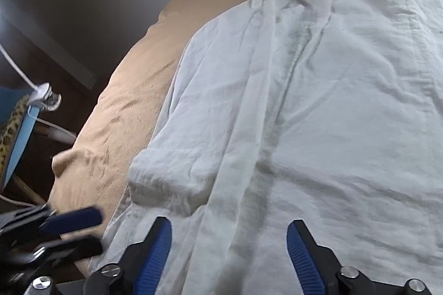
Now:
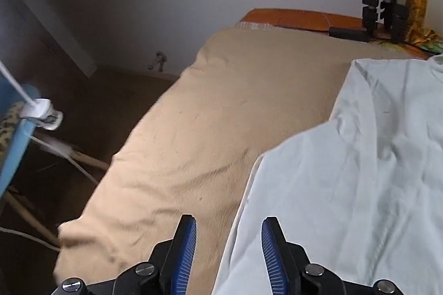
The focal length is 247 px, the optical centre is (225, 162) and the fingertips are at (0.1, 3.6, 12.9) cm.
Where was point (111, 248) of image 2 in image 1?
[87, 153]
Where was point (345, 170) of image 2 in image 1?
[252, 22]
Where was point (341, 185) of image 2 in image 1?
[249, 29]
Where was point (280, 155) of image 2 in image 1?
[203, 31]
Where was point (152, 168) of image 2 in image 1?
[123, 88]
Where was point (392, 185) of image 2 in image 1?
[300, 20]
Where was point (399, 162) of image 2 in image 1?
[307, 8]
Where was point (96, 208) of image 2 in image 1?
[82, 135]
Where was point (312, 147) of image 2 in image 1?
[226, 19]
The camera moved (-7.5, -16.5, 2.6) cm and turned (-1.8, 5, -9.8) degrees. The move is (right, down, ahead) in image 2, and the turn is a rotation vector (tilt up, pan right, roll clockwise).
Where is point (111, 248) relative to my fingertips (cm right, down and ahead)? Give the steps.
Match in image 1: (87, 153)
Lens distortion: too large to triangulate
Depth ≈ 27.5 cm
Right of the camera ≈ -14.6 cm
Down from the camera ≈ 11.0 cm
From the fingertips = (right, down, depth) − fingertips = (-14.6, 11.0, 27.5) − (0.1, 3.6, 12.9) = (-14.7, 7.4, 14.6) cm
Between the fingers? no
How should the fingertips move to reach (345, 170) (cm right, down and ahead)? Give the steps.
Match in image 1: (252, 22)
Lens distortion: too large to triangulate
Depth ≈ 21.5 cm
Right of the camera ≈ 11.4 cm
Down from the camera ≈ 0.8 cm
From the fingertips = (right, down, depth) − fingertips = (11.4, 0.8, 21.5) − (0.1, 3.6, 12.9) = (11.3, -2.8, 8.6) cm
Between the fingers? no
